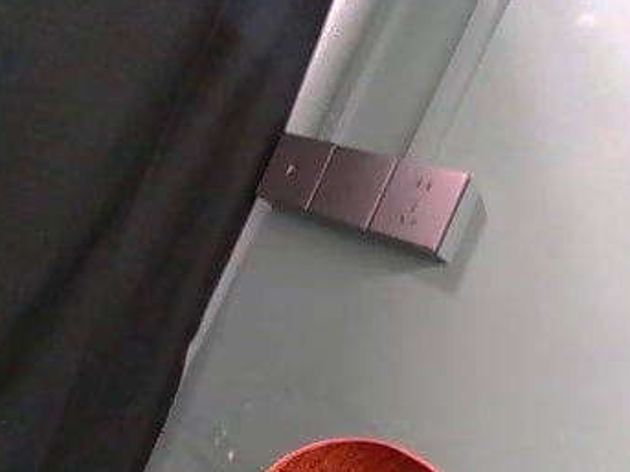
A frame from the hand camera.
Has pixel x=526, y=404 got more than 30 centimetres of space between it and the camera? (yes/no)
Yes.
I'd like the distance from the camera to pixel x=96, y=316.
83.6 centimetres.
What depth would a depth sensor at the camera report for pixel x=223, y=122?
88.3 centimetres.
